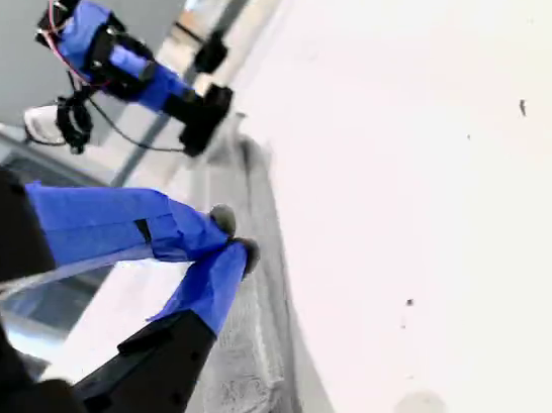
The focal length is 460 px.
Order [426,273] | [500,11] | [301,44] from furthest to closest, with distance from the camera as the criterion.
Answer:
1. [301,44]
2. [500,11]
3. [426,273]

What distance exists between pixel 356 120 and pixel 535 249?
5.70 inches

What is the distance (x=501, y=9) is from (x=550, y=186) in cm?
10.3

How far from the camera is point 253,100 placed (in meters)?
0.462

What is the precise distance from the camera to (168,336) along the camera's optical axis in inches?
3.60

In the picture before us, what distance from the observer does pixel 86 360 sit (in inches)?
20.36

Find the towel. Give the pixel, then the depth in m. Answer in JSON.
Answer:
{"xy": [249, 295], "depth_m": 0.262}

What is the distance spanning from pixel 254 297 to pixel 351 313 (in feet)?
0.260

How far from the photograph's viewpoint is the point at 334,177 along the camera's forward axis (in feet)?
0.835

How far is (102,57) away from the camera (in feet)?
1.468

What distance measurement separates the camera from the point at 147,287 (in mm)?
463

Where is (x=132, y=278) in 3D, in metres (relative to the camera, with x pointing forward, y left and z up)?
(0.535, 0.168, -0.084)

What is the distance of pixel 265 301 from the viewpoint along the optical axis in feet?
0.807

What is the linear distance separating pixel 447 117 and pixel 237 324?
0.152 metres

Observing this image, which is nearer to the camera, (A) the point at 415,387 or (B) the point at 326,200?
(A) the point at 415,387

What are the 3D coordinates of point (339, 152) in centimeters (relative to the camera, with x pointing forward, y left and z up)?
(26.4, -3.7, 3.1)

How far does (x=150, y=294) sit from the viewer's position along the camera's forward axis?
444 mm

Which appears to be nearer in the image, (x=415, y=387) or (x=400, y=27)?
(x=415, y=387)
